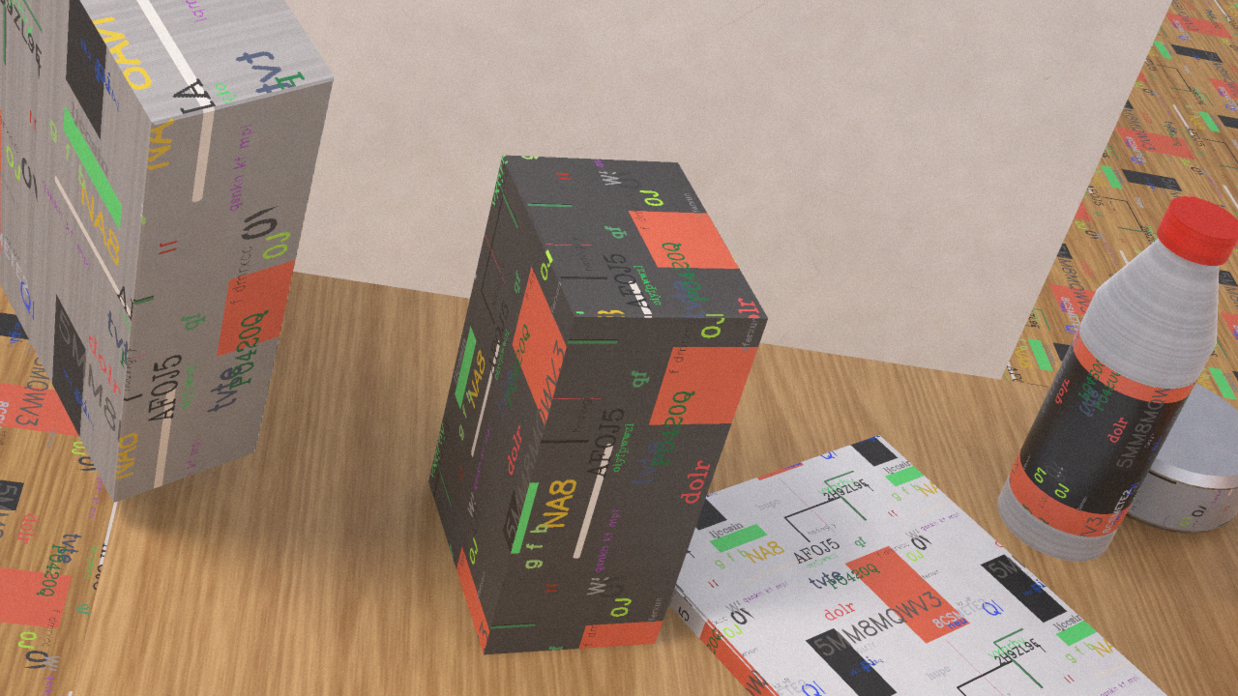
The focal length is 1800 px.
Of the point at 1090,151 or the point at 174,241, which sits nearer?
the point at 174,241

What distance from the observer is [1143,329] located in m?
0.72

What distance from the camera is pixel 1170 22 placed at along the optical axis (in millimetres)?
3423

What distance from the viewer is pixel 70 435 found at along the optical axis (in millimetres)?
1815

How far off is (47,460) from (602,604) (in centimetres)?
124.8

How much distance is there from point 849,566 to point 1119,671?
11.5 centimetres

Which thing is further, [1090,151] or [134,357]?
[1090,151]

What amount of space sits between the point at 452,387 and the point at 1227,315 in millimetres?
2088

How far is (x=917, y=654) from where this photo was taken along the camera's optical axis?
701 millimetres

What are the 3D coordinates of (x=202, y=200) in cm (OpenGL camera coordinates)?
(-12.5, 4.4, -54.1)

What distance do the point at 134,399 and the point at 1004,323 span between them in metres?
0.85

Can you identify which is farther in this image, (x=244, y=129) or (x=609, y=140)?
(x=609, y=140)

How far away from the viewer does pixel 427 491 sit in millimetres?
727

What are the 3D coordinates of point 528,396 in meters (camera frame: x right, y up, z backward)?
(-0.031, -0.017, -0.614)

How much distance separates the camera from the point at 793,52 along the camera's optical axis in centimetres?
118.1

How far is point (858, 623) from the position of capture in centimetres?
70.8

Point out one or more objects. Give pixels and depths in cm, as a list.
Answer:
- box [588, 400]: 59.6 cm

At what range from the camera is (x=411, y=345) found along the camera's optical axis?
80.2 cm
